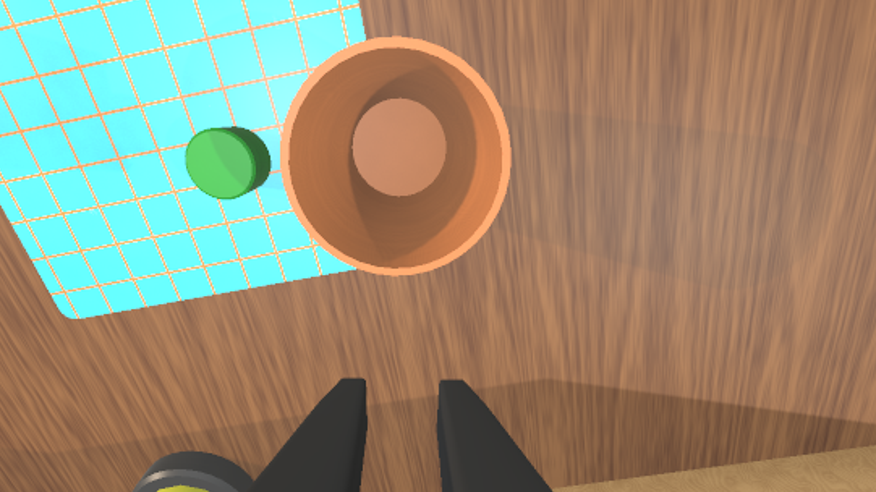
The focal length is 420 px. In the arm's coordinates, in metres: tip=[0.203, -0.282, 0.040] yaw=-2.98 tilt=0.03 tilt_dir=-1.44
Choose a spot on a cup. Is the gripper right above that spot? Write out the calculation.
Cup: pixel (395, 156)
Spot straight below the gripper: (404, 254)
Gap right in the picture ≈ -0.005 m
Gap up in the picture ≈ 0.031 m
Picture right, in the arm's axes = (cos(yaw), sin(yaw)) = (cos(-2.98), sin(-2.98)) = (-0.987, -0.161)
Picture up, in the arm's axes = (-sin(yaw), cos(yaw)) = (0.161, -0.987)
Move = gap right × picture right + gap up × picture up = -0.005 × (-0.987, -0.161) + 0.031 × (0.161, -0.987) = (0.010, -0.030) m
New position = tip + move = (0.203, -0.282) + (0.010, -0.030) = (0.213, -0.312) m
Length of the move = √(0.010² + (-0.030)²) = 0.032 m
Lined up (within 0.02 m)? 0.032 ≥ 0.02, so no
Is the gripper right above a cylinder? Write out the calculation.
Cylinder: pixel (227, 162)
Spot straight below the gripper: (404, 254)
Gap right in the picture ≈ -0.087 m
Gap up in the picture ≈ 0.029 m
Picture right, in the arm's axes = (cos(yaw), sin(yaw)) = (cos(-2.98), sin(-2.98)) = (-0.987, -0.161)
Picture up, in the arm's axes = (-sin(yaw), cos(yaw)) = (0.161, -0.987)
Move = gap right × picture right + gap up × picture up = -0.087 × (-0.987, -0.161) + 0.029 × (0.161, -0.987) = (0.091, -0.015) m
New position = tip + move = (0.203, -0.282) + (0.091, -0.015) = (0.294, -0.297) m
Length of the move = √(0.091² + (-0.015)²) = 0.092 m
Lined up (within 0.02 m)? 0.092 ≥ 0.02, so no
